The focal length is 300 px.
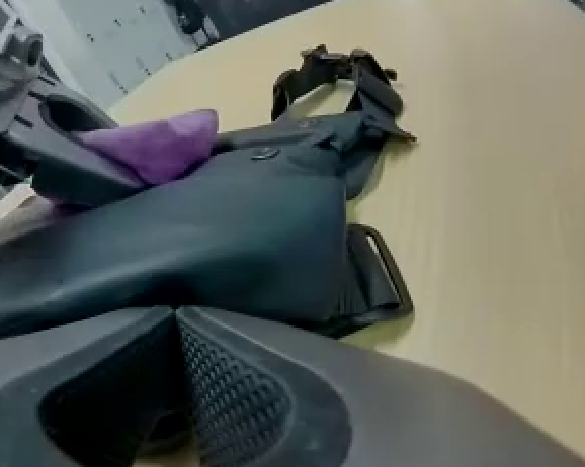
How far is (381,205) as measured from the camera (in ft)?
0.619

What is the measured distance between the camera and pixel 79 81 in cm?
178.8

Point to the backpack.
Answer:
[187, 229]

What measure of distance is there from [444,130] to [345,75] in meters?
0.127

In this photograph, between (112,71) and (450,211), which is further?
(112,71)

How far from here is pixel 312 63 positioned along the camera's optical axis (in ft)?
0.927

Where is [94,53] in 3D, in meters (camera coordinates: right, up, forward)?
(-1.299, 1.226, 1.540)

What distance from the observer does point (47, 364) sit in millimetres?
56

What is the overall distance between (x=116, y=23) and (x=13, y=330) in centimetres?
247.2

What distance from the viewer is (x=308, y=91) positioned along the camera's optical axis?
298 mm

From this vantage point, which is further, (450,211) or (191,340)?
(450,211)

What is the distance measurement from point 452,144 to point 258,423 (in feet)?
0.640

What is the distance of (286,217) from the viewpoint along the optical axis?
12.6 cm

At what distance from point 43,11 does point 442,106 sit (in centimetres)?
253.0

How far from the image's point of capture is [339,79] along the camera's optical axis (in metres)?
0.309

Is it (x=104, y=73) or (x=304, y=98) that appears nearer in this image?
(x=304, y=98)

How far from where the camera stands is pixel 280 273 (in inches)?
4.85

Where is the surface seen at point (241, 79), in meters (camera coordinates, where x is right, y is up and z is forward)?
(-0.070, 0.244, 0.448)
